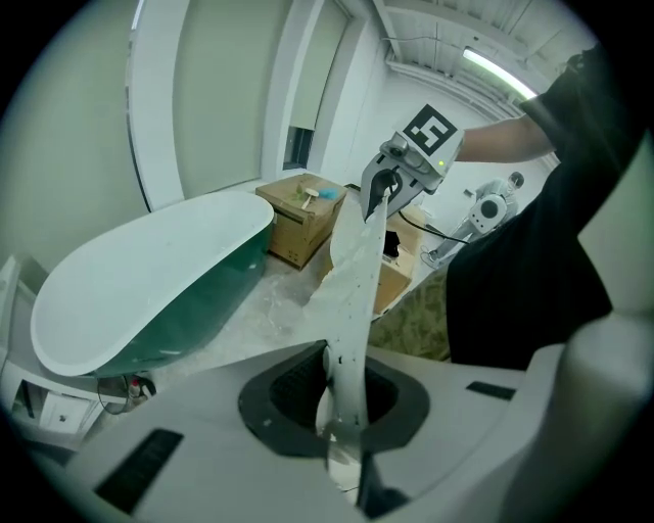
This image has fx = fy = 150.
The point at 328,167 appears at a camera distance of 2152 mm.
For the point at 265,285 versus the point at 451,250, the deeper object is the point at 451,250.
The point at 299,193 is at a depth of 1046 mm.
